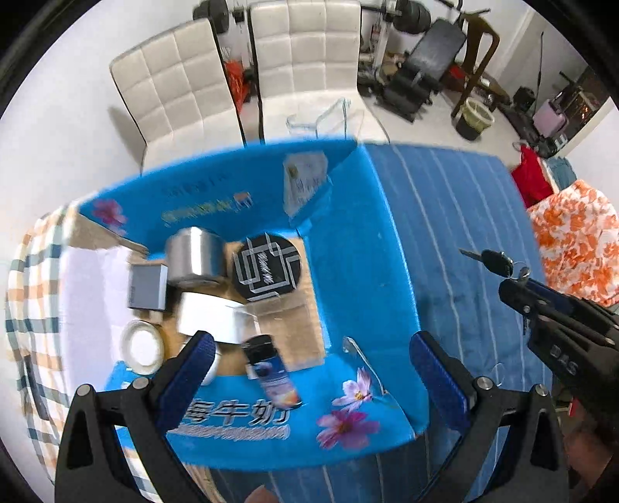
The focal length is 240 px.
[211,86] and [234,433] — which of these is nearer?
[234,433]

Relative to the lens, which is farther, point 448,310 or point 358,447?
point 448,310

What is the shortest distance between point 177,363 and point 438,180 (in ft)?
1.257

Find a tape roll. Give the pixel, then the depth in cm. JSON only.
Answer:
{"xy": [141, 349], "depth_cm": 21.3}

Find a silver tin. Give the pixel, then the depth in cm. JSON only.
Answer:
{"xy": [195, 254], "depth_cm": 21.4}

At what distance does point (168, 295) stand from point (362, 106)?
893 mm

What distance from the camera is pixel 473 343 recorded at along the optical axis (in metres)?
0.253

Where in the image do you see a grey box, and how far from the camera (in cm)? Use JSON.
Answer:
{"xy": [146, 288], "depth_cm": 22.6}

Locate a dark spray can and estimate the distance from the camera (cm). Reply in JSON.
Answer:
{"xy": [273, 371], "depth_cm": 16.1}

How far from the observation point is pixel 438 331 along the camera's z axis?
0.846ft

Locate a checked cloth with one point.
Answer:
(34, 290)

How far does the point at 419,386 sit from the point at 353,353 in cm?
7.6

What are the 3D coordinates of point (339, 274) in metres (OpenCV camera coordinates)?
(0.027, 0.011, 0.225)

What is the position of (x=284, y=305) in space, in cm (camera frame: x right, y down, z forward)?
(-2.9, 4.6, 25.4)

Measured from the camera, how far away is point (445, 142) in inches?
50.09

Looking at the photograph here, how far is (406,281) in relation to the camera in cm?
15.6

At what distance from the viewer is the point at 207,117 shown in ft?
2.436

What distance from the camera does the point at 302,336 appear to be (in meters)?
0.247

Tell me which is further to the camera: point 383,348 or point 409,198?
point 409,198

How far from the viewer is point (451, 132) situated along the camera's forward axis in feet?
4.310

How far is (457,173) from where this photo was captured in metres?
0.320

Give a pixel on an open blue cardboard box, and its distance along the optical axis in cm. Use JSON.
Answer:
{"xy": [348, 271], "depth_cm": 21.4}

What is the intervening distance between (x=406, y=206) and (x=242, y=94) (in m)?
1.507
